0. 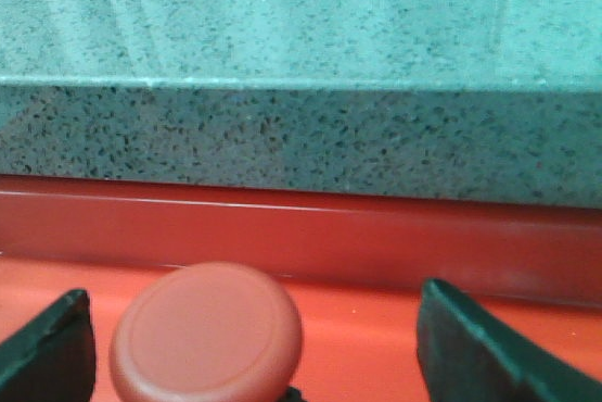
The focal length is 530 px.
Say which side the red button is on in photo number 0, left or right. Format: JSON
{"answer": "left"}
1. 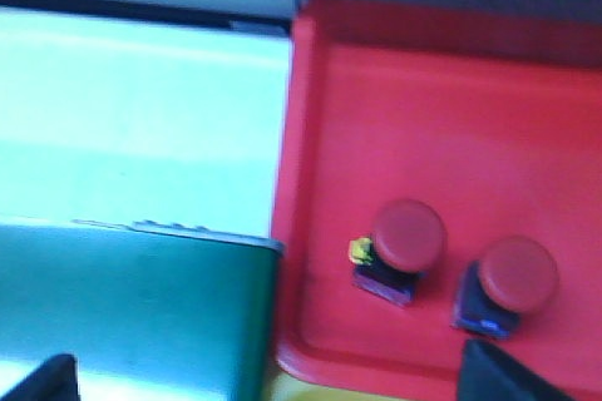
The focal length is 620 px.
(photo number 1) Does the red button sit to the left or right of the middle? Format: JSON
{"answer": "right"}
